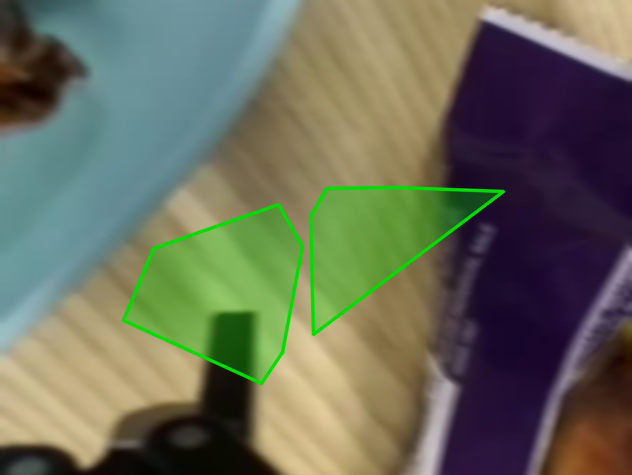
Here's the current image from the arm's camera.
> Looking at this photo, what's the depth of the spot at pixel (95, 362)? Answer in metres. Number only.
0.178
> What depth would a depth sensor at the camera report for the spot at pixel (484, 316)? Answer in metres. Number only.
0.159
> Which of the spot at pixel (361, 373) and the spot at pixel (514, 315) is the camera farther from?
spot at pixel (361, 373)
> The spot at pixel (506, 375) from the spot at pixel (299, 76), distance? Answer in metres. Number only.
0.058
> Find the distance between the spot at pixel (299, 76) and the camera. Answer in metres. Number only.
0.160
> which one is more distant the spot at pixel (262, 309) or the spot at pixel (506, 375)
spot at pixel (262, 309)
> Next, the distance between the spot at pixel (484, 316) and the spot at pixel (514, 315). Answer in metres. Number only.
0.006
